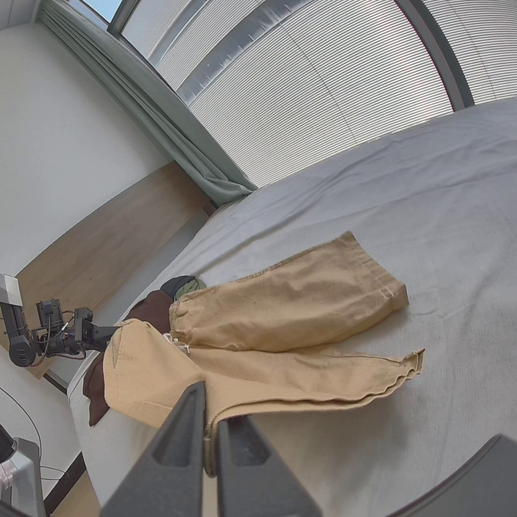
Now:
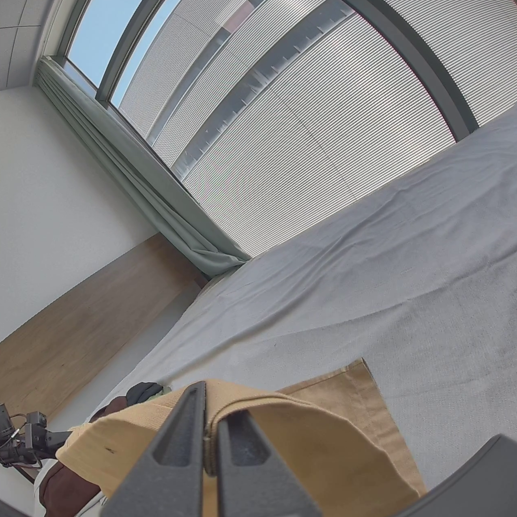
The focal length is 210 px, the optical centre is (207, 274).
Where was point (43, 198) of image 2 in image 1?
[60, 129]
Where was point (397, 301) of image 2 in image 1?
[375, 204]
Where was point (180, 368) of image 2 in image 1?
[209, 263]
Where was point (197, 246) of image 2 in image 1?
[209, 174]
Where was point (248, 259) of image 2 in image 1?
[255, 189]
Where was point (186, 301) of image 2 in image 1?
[197, 225]
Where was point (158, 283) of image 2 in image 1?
[172, 207]
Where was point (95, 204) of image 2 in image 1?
[110, 133]
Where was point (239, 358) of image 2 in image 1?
[260, 247]
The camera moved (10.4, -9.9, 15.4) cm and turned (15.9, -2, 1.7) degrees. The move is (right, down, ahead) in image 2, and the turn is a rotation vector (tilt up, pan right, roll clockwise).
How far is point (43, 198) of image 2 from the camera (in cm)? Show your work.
Match in image 1: (60, 129)
Lens distortion: too large to triangulate
Depth by eye ≈ 100.2 cm
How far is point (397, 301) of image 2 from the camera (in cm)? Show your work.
Match in image 1: (375, 204)
Lens distortion: too large to triangulate
Depth by eye ≈ 24.8 cm
